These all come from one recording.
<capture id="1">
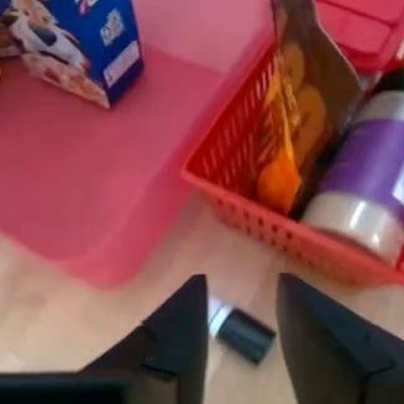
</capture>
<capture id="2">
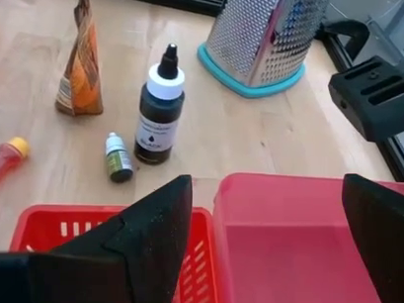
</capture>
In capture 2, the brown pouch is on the left.
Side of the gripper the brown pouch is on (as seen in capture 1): right
